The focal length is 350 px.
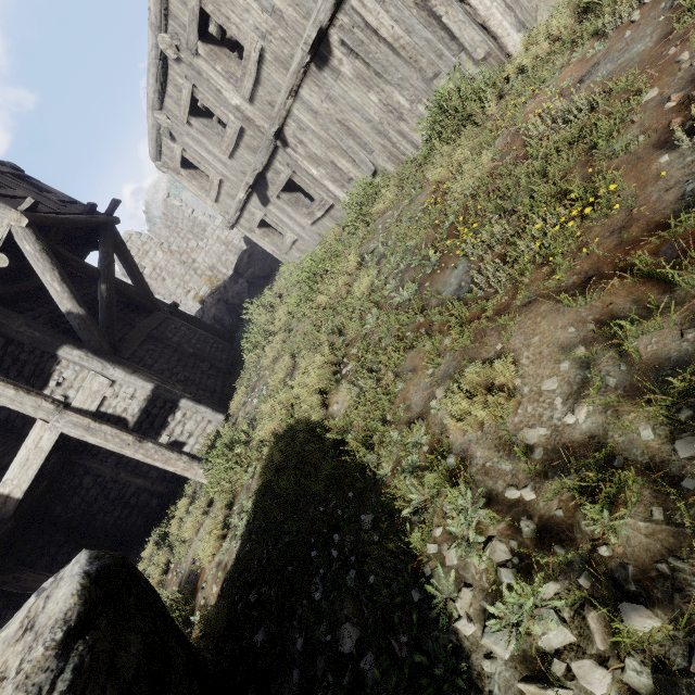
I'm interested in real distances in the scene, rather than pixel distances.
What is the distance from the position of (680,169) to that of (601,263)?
68 cm

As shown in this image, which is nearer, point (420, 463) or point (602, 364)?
point (602, 364)

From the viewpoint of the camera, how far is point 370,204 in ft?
23.9

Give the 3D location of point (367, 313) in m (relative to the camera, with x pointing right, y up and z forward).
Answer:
(0.28, 0.47, 4.78)

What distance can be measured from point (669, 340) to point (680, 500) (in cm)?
76

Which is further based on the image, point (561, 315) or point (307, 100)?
point (307, 100)

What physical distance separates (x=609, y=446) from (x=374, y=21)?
6697 millimetres

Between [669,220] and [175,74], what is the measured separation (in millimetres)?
9948

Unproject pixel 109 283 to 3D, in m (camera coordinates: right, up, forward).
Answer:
(-6.65, 1.77, 9.70)

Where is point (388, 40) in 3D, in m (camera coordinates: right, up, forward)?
(0.65, 4.88, 5.53)

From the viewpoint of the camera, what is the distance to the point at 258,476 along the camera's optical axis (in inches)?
189

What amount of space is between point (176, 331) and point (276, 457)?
30.2 ft

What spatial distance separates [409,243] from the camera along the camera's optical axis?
490 cm

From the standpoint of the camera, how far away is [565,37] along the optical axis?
4008 millimetres

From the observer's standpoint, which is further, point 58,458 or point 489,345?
point 58,458

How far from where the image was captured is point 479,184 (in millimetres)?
3955

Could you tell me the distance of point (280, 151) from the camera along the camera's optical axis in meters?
8.49

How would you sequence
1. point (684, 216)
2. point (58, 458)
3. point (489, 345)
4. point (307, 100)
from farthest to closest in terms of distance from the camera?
1. point (58, 458)
2. point (307, 100)
3. point (489, 345)
4. point (684, 216)

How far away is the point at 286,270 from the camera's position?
42.3 feet

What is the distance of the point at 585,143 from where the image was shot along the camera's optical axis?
117 inches

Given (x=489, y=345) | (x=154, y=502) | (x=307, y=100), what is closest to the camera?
(x=489, y=345)

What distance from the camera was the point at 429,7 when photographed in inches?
198

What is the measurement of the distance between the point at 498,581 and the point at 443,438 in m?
0.90
